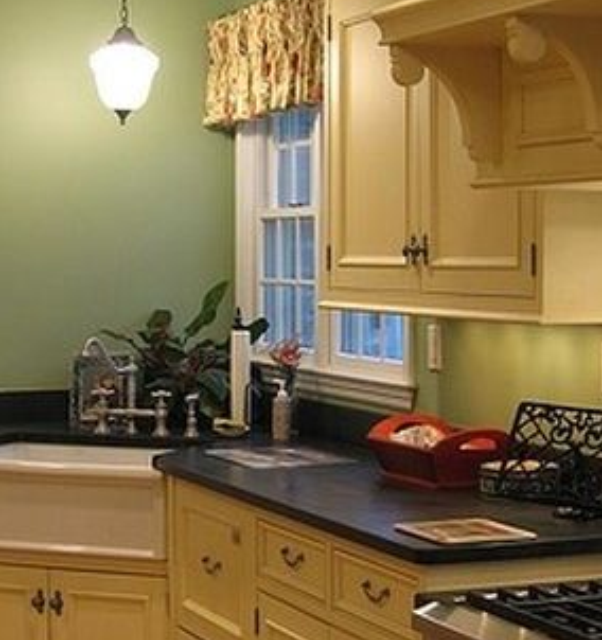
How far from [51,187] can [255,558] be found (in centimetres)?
211

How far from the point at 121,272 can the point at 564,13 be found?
3.33 m

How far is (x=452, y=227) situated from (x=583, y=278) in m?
0.49

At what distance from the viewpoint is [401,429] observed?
4.29m

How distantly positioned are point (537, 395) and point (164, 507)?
120 centimetres

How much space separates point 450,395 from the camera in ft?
15.2

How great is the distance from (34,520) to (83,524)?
6.4 inches

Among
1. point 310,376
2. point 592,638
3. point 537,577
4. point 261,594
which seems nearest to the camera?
point 592,638

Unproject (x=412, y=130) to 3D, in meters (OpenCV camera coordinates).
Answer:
(0.25, -0.43, 4.13)

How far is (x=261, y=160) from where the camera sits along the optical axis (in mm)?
6005

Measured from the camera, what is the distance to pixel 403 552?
3.36m

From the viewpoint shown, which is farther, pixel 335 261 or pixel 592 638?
pixel 335 261

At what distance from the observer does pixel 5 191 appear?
590 centimetres

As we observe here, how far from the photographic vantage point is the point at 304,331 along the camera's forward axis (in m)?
5.74

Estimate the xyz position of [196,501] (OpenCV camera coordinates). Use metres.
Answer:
(-0.27, 0.46, 4.66)

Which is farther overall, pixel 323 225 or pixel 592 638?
pixel 323 225

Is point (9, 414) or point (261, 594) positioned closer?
point (261, 594)

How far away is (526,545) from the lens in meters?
3.37

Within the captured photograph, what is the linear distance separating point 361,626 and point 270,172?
257 centimetres

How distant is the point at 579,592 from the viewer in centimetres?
325

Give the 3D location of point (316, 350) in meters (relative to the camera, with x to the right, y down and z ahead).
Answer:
(0.05, 0.09, 5.51)

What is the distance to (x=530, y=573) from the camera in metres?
3.40

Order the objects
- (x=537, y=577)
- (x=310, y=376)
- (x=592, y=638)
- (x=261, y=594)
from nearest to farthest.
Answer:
1. (x=592, y=638)
2. (x=537, y=577)
3. (x=261, y=594)
4. (x=310, y=376)
